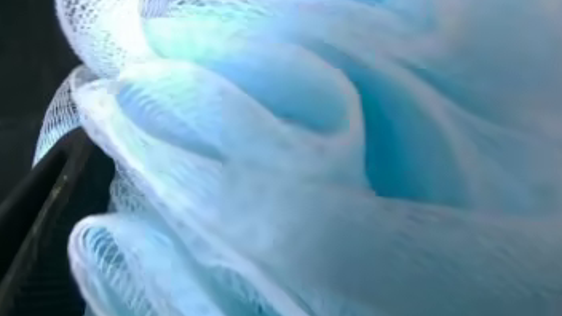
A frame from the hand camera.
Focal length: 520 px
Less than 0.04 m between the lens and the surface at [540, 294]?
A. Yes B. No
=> B
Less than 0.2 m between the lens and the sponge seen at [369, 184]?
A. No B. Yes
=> B
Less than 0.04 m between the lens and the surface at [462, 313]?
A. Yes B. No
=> B
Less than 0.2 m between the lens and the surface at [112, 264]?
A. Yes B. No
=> A
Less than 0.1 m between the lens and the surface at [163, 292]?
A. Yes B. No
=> A
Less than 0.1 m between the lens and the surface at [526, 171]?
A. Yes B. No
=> A
